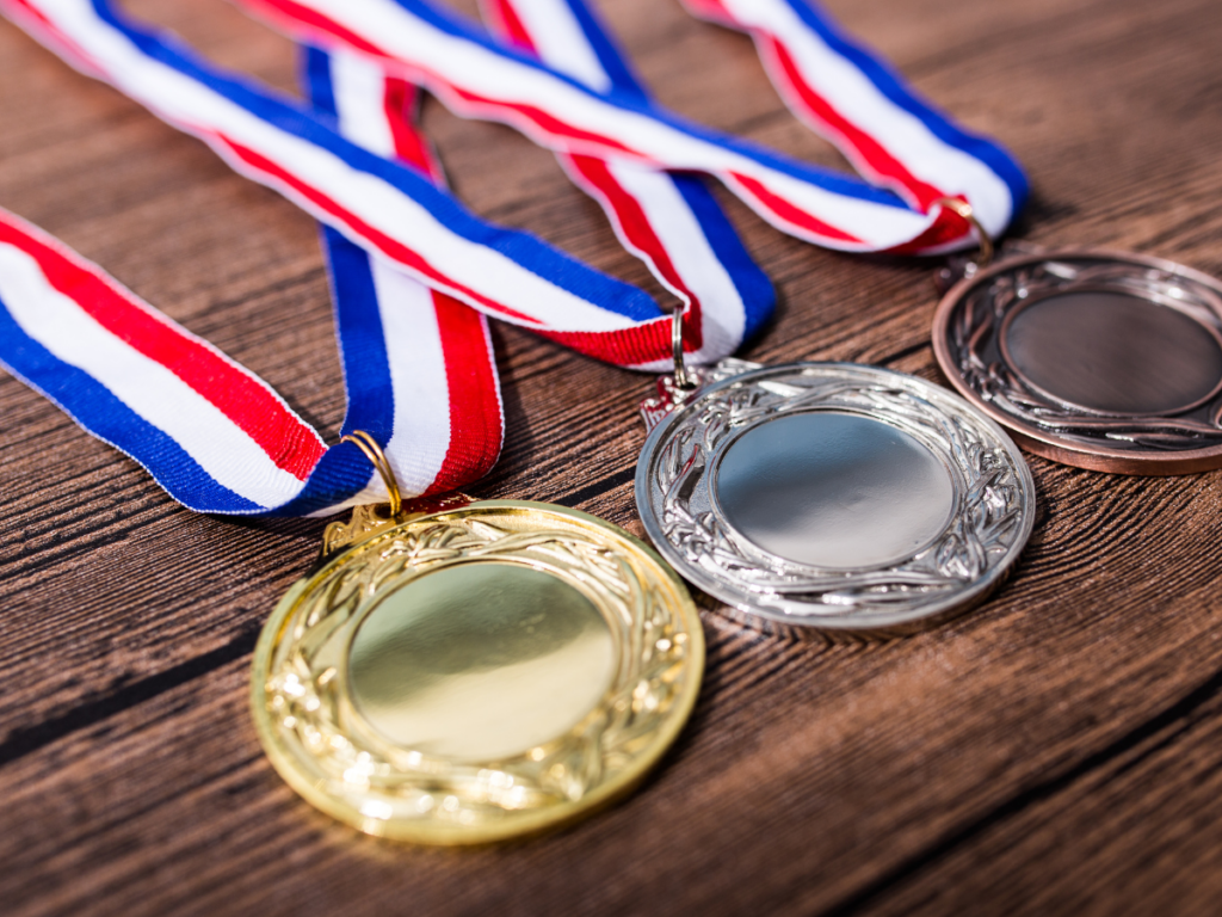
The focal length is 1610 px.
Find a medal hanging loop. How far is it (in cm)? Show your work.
Location: (378, 466)
Endpoints: (357, 430), (402, 508)
Apparent span = sqrt((402 - 357)**2 + (508 - 430)**2) = 90 px
True span ~ 1.0 cm
Distance = focal length * true span / apparent span = 1610 * 1.0 / 90 = 17.9 cm
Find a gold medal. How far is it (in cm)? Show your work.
Location: (475, 668)
Endpoints: (252, 701), (703, 639)
Apparent span = sqrt((703 - 252)**2 + (701 - 639)**2) = 455 px
True span ~ 4.8 cm
Distance = focal length * true span / apparent span = 1610 * 4.8 / 455 = 17.0 cm
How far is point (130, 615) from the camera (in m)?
0.181
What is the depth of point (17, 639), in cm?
18.0
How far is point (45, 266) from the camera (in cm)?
23.6
